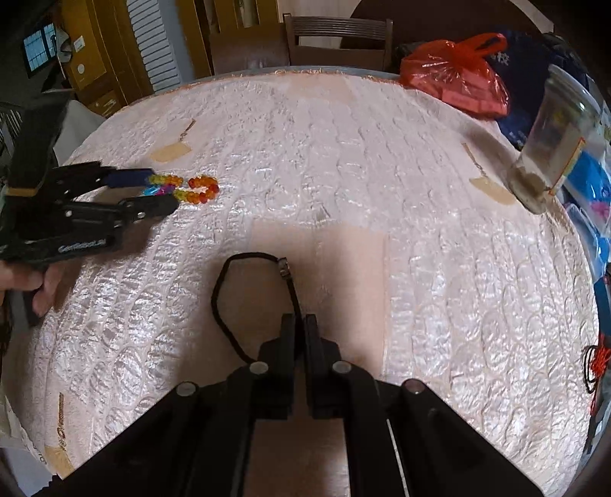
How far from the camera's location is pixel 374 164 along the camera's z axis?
0.641ft

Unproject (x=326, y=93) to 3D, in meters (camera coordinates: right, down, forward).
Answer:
(0.049, -0.260, 0.293)

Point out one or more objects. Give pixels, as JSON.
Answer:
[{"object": "red-and-black trinket", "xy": [596, 363]}, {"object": "wooden chair", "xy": [336, 42]}, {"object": "glass jar", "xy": [554, 145]}, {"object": "red plastic bag", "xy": [458, 73]}, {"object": "black cord bracelet", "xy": [237, 294]}]

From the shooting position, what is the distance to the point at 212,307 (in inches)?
5.37

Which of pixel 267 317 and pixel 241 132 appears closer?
pixel 267 317

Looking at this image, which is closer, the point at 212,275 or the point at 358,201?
the point at 212,275

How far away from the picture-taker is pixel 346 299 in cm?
13.3

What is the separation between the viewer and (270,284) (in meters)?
0.142

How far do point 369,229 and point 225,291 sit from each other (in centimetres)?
10.5

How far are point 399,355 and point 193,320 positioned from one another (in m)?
0.123

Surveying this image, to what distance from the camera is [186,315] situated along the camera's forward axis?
5.29 inches

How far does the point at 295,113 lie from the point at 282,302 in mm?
247

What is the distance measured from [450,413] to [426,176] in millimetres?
202

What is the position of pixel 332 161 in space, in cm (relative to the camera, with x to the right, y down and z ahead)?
(3.4, -9.2, 20.0)

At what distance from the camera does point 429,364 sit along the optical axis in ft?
0.357

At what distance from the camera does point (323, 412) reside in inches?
2.61

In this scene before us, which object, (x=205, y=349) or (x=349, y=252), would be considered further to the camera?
(x=349, y=252)

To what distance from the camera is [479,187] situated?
0.179m
